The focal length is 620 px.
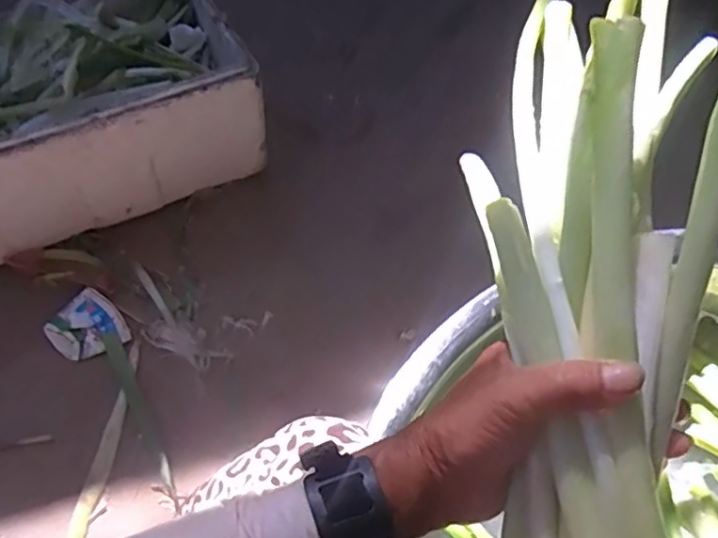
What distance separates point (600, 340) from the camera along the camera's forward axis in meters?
0.30

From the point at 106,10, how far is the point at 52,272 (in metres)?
0.50

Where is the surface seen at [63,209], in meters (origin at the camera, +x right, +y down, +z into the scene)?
(-0.456, -0.090, 0.932)

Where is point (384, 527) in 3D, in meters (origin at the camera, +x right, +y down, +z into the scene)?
(0.012, 0.127, 0.293)

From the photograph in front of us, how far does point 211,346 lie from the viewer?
0.83 meters

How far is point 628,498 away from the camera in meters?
0.28

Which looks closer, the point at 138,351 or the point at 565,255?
the point at 565,255

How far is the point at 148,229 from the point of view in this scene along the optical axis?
99.5cm

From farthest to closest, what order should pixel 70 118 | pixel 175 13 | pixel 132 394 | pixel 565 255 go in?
1. pixel 175 13
2. pixel 70 118
3. pixel 132 394
4. pixel 565 255

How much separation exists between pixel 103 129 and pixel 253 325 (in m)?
0.36

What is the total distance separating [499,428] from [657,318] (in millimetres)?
94

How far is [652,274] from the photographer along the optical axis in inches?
12.37

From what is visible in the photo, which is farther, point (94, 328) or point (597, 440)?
point (94, 328)

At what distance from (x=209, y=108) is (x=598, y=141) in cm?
72.6

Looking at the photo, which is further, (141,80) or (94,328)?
(141,80)

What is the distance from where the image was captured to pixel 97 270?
936 mm

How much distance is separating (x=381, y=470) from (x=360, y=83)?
1084 mm

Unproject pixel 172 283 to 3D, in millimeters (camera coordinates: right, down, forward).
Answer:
(-284, 24, 919)

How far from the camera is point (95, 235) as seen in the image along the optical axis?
0.99 m

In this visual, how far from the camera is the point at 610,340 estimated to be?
0.967ft

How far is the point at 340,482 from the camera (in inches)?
11.51

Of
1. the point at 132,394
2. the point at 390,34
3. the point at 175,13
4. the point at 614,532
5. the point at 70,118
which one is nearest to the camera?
the point at 614,532

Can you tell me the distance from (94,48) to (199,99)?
24.3 cm
